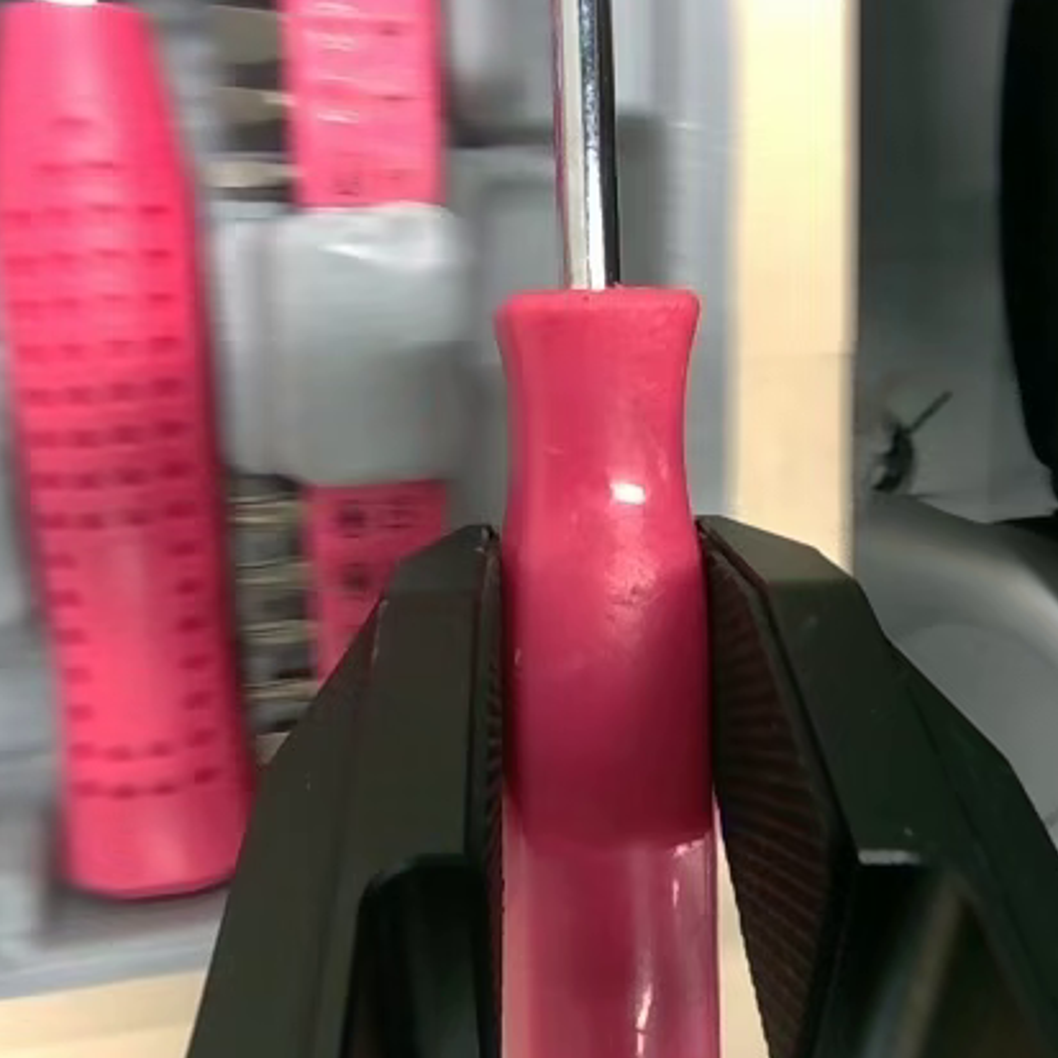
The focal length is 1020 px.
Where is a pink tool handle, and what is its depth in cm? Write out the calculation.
Pixel: (93, 226)
Edges: (68, 5), (164, 892)
Apparent span = sqrt((164 - 68)^2 + (892 - 5)^2) = 892 px
True span: about 11.2 cm
Depth = focal length * true span / apparent span = 1020 * 11.2 / 892 = 12.8 cm
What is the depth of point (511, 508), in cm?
9.2
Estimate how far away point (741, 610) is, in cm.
8.0
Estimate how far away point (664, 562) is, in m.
0.087
